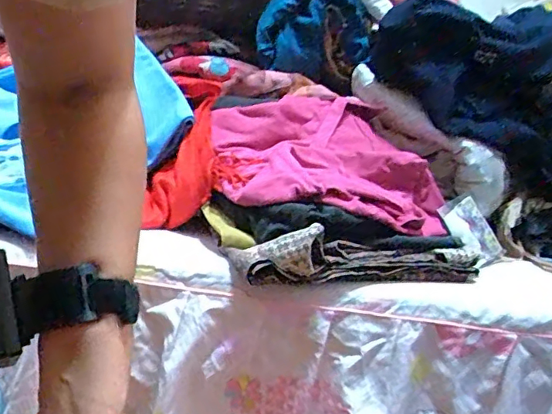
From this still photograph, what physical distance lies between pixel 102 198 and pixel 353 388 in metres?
0.316

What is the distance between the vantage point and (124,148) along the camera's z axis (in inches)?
13.81

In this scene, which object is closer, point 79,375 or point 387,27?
point 79,375

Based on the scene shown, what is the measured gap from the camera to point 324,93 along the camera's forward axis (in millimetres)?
733

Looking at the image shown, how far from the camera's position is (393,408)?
51.6 cm

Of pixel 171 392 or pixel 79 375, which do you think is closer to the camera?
pixel 79 375

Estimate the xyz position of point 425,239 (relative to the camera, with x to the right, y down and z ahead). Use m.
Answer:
(0.168, 0.036, 0.594)

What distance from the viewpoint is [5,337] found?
0.316 m

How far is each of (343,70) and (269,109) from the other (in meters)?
0.180

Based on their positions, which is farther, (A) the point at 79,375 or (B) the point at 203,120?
(B) the point at 203,120

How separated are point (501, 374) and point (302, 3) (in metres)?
0.518

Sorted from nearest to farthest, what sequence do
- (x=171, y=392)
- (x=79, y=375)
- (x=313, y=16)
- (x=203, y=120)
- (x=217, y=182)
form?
(x=79, y=375) < (x=171, y=392) < (x=217, y=182) < (x=203, y=120) < (x=313, y=16)

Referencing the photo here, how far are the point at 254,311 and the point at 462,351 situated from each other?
0.694 ft

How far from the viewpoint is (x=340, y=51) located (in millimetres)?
756

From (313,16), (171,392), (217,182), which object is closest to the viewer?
(171,392)

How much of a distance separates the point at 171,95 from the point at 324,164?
212 millimetres

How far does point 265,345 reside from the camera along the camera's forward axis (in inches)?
20.64

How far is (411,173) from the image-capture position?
0.604 meters

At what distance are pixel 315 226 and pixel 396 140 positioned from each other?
0.294m

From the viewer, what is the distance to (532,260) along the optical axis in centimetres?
67.8

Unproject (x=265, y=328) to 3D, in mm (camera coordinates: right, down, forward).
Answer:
(-11, 119, 519)

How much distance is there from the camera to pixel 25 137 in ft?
1.161

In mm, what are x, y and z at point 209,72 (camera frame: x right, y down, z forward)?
(-99, -201, 792)
